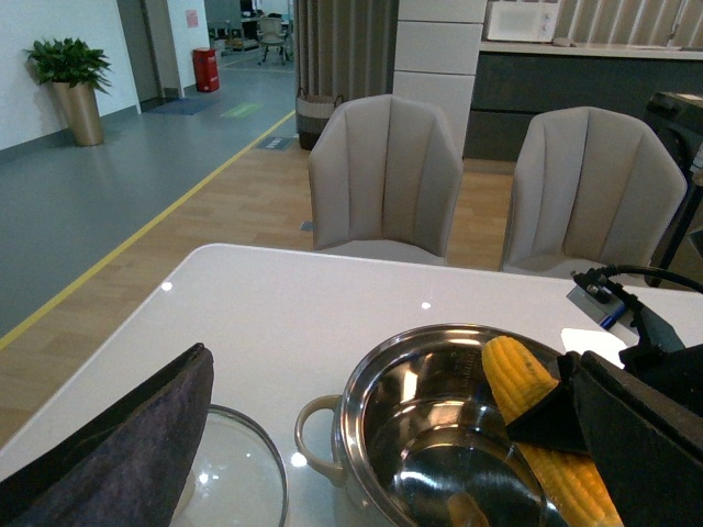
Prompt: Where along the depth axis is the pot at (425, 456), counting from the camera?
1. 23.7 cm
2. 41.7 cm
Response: 2.

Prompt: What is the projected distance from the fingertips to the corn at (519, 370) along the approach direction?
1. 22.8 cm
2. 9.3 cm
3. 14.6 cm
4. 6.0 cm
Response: 3.

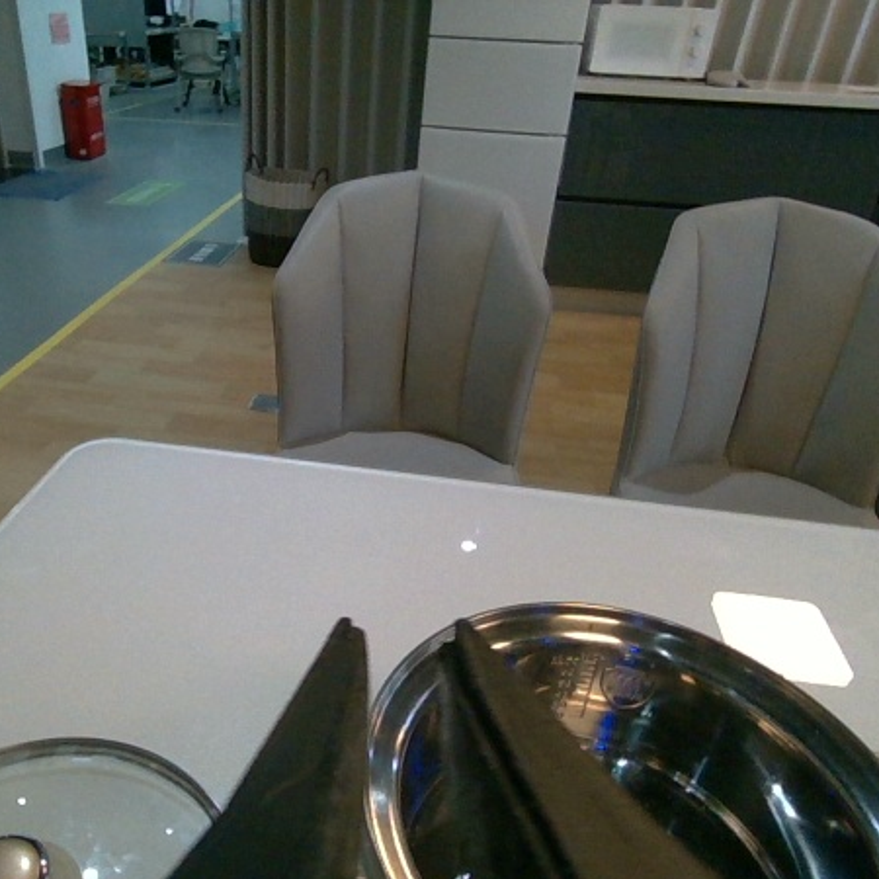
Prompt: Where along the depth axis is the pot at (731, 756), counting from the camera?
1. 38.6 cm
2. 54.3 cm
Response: 1.

